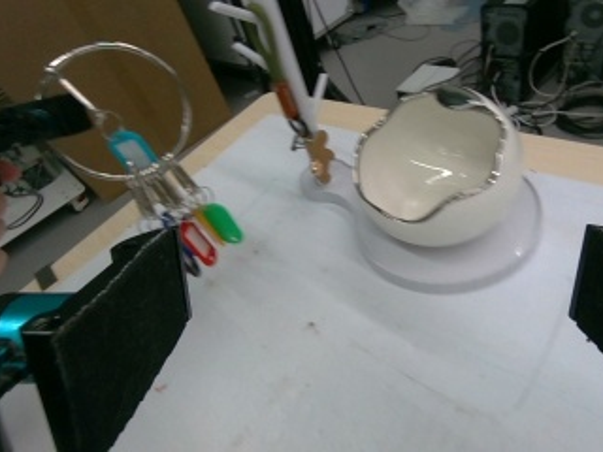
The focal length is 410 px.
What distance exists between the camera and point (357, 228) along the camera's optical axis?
0.389 m

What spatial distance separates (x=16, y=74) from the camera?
58.07 inches

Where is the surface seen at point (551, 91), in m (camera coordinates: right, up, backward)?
(0.938, 0.507, -1.455)

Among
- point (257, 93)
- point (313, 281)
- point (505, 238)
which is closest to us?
point (505, 238)

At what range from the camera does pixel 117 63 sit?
168.1cm

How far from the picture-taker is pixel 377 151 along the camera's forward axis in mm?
364

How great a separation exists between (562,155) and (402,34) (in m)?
2.082

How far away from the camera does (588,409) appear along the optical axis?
0.238 metres

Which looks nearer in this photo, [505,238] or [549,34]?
[505,238]

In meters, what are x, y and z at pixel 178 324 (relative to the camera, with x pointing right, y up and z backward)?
(-0.026, -0.021, -0.090)

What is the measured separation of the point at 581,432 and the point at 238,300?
11.18 inches

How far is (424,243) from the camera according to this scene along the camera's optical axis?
12.46 inches

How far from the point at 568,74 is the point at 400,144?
1.463 m

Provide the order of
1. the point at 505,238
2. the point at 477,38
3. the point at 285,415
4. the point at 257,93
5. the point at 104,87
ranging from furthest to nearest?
the point at 257,93
the point at 477,38
the point at 104,87
the point at 505,238
the point at 285,415

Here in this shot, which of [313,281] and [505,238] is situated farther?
[313,281]

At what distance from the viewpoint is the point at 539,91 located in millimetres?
1473

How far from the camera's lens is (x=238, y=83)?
242.5 centimetres

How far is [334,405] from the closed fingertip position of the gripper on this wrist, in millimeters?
221

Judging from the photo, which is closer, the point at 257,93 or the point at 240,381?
the point at 240,381

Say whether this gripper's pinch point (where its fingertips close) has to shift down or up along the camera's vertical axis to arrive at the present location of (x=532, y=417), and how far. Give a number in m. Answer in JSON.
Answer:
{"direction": "down", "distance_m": 0.115}

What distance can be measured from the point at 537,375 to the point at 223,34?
2.317 meters

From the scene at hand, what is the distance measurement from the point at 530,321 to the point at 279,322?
20.1cm

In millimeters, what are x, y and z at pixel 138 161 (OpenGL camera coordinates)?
(-105, 42, -276)

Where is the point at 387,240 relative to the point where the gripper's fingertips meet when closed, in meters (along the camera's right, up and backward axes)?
(0.060, -0.006, -0.255)

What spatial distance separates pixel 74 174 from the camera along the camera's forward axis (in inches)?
78.20

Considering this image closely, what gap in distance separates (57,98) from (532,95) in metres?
1.650

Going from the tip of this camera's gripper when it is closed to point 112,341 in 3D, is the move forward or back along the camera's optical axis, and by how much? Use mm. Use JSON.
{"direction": "back", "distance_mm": 42}
